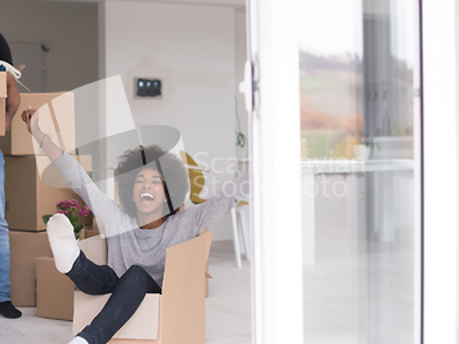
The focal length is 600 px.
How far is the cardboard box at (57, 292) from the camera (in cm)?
264.1
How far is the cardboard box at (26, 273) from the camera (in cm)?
285.7
